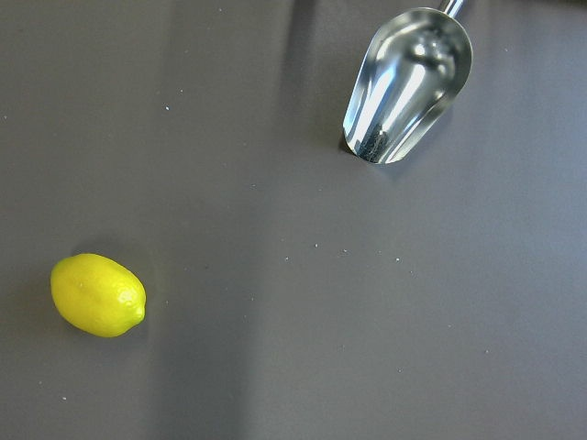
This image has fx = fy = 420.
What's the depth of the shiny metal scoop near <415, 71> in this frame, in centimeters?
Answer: ~39.8cm
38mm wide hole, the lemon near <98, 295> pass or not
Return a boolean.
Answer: false
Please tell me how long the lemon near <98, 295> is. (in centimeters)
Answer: ~8.8cm
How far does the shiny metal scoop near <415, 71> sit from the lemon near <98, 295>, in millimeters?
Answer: ~347mm
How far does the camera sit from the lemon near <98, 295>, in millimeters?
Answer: ~356mm
